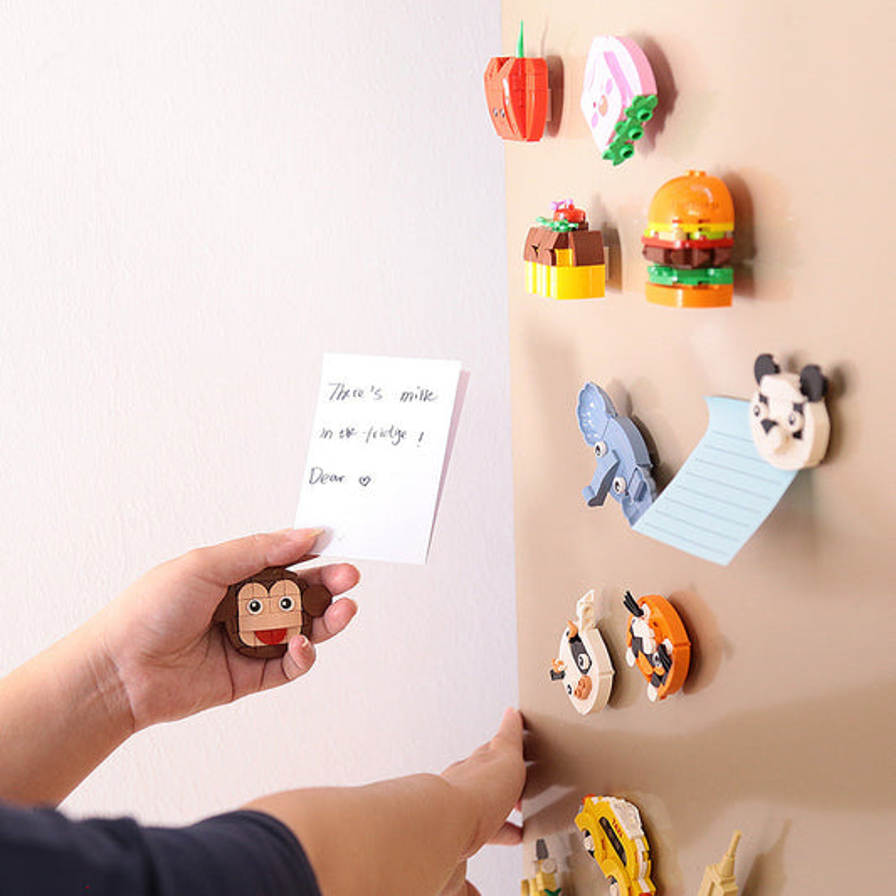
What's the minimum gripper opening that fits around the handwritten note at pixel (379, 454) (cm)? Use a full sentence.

The true width of the handwritten note at pixel (379, 454) is 7.2 cm.

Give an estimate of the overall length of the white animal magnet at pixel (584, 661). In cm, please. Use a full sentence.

The estimated length of the white animal magnet at pixel (584, 661) is 6.0 cm.

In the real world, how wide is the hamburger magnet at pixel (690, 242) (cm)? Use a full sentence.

To fit around the hamburger magnet at pixel (690, 242), the fingers should spread 3.8 cm.

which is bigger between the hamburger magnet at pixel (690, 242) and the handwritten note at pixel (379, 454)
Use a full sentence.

In the comparison of the hamburger magnet at pixel (690, 242) and the handwritten note at pixel (379, 454), the larger is the handwritten note.

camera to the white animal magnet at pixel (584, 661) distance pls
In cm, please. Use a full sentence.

The distance from the camera to the white animal magnet at pixel (584, 661) comes out to 80.4 cm.

